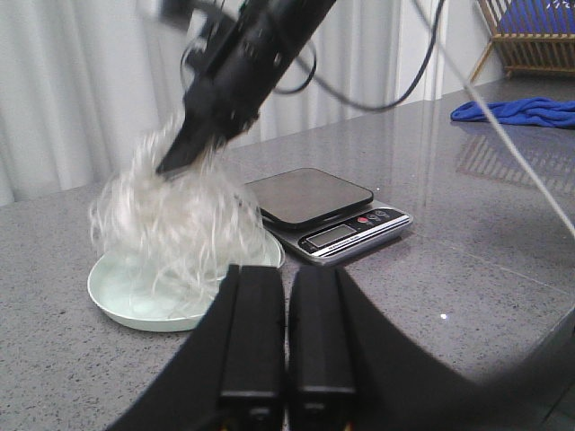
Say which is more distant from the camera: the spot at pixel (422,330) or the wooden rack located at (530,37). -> I'd go with the wooden rack located at (530,37).
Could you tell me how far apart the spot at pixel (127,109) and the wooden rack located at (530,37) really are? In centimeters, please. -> About 121.5 cm apart.
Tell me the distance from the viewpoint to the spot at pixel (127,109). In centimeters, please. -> Estimated at 74.4 cm.
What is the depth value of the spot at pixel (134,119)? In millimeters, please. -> 753 mm, roughly.
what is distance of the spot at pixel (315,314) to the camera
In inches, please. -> 3.7 in or so.
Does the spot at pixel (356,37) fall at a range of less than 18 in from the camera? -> no
